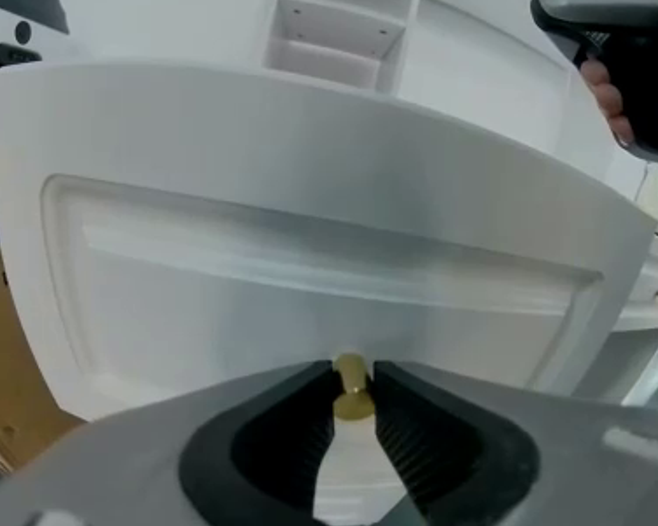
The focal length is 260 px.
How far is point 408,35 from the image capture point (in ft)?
1.252

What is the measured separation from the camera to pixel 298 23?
0.440m

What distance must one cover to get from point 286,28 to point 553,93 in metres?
0.884

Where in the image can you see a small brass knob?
(350, 374)

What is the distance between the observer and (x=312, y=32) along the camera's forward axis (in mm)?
474

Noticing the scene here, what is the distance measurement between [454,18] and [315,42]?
42.9 cm

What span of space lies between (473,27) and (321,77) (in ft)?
1.645

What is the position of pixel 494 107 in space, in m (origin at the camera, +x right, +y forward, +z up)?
(0.508, 0.637, 0.473)

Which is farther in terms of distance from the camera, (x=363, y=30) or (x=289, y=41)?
(x=289, y=41)

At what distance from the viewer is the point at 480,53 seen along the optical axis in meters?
0.567

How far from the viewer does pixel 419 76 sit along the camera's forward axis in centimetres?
60.2

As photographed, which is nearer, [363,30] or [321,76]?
[363,30]

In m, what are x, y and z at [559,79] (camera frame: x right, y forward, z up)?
(0.790, 0.582, 0.615)

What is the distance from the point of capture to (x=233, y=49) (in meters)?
0.547

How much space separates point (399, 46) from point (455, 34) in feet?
1.180

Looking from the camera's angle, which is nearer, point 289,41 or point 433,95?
point 289,41

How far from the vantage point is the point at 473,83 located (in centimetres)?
60.7

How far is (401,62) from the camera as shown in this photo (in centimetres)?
40.6
